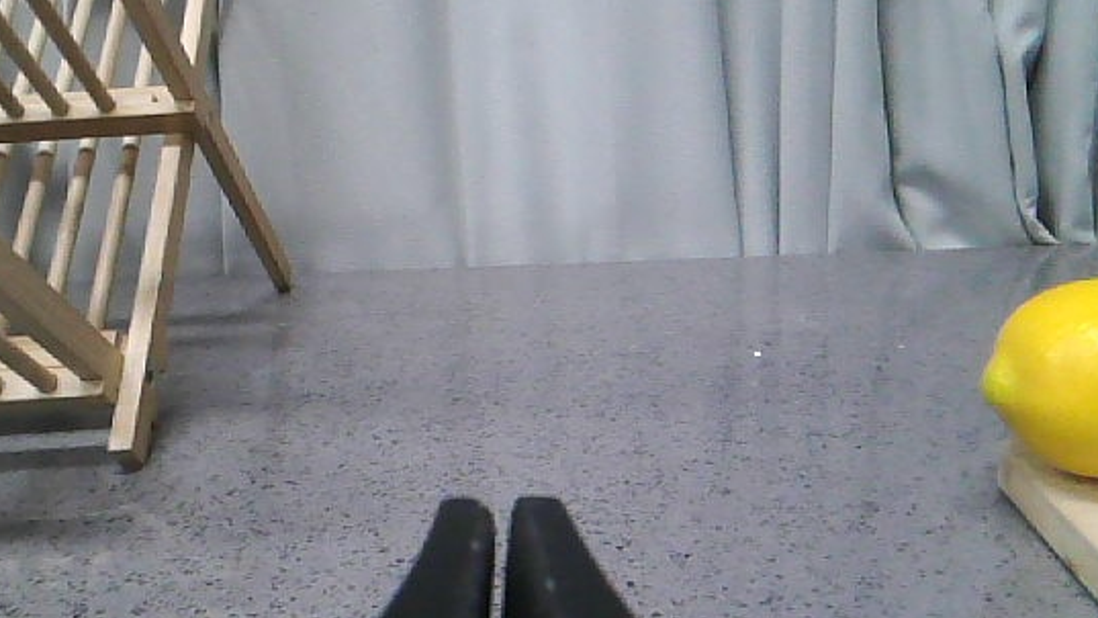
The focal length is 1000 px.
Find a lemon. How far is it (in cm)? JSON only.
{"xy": [1070, 369], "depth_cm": 30.7}
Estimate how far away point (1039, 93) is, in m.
0.655
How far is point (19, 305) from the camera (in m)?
0.354
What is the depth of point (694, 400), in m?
0.464
